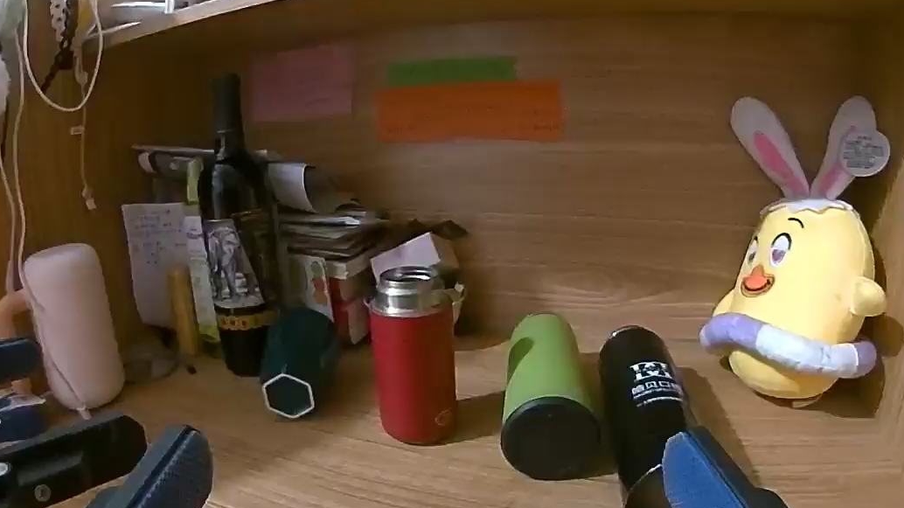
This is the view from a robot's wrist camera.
<question>Which direction, right or left, in the image should the green cup near (549, 436) be carried to place it onto the red cup near (413, 318)?</question>
<answer>Left</answer>
<question>An arrow drawn on the photo from the red cup near (413, 318) to the green cup near (549, 436) points which way horizontally, left or right?</question>
<answer>Right</answer>
